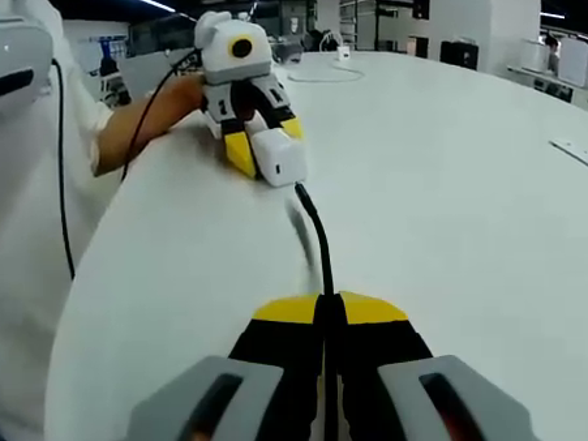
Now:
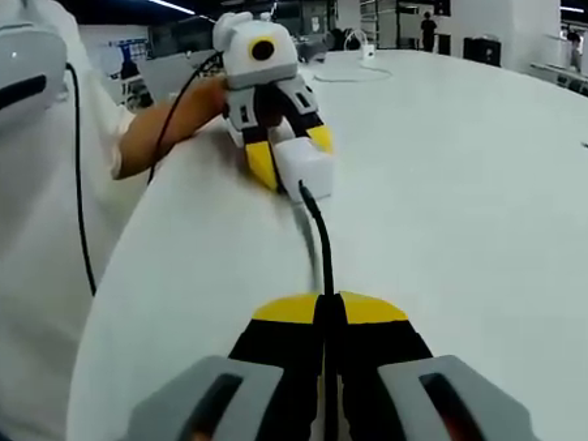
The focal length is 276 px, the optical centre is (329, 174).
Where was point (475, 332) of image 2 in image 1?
[430, 312]
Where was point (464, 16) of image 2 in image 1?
[443, 19]
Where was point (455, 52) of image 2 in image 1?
[432, 55]
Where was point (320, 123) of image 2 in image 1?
[292, 116]
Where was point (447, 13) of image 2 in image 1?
[426, 17]
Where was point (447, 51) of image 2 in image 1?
[424, 54]
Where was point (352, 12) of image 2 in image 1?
[331, 13]
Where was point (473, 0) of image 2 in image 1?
[453, 4]
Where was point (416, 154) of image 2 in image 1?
[381, 150]
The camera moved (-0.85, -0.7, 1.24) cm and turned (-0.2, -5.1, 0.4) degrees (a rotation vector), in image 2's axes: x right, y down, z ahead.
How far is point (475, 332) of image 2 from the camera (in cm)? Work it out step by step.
In image 1: (430, 312)
Lens distortion: too large to triangulate
Depth ~ 10.6 cm
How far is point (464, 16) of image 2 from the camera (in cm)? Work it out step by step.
In image 1: (443, 19)
Lens distortion: too large to triangulate
Depth ~ 251.7 cm
